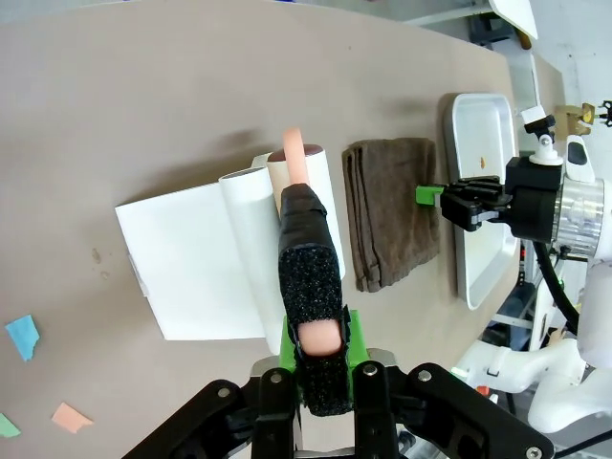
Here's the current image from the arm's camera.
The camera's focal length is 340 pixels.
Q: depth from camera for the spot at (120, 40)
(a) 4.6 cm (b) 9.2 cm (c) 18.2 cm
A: c
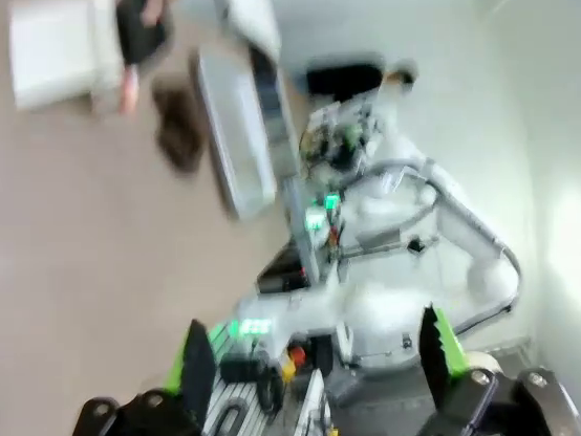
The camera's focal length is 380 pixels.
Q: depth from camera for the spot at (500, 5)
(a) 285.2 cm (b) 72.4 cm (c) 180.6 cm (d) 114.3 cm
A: a
